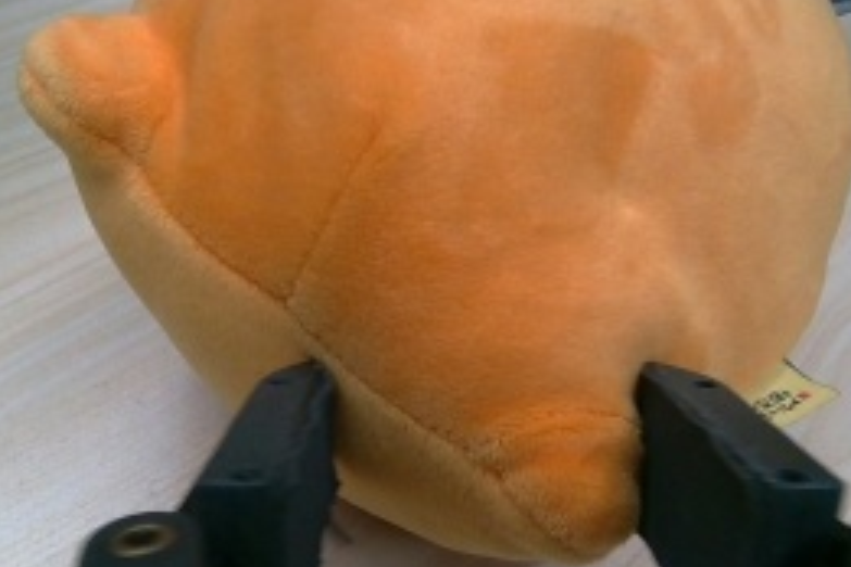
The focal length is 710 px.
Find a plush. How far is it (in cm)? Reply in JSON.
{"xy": [484, 197], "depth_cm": 8.5}
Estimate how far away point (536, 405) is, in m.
0.09
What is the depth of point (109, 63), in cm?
9.1
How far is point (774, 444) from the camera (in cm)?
7.5
